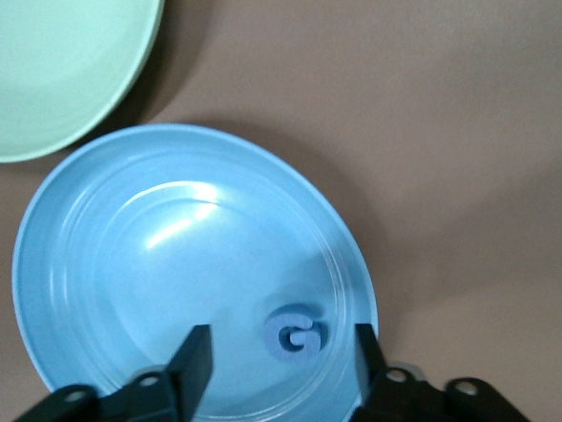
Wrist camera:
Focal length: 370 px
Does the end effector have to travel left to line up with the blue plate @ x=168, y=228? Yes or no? yes
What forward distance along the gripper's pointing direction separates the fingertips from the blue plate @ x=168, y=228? approximately 5cm
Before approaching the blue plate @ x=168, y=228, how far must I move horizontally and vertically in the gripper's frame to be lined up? 7cm left; 4cm up
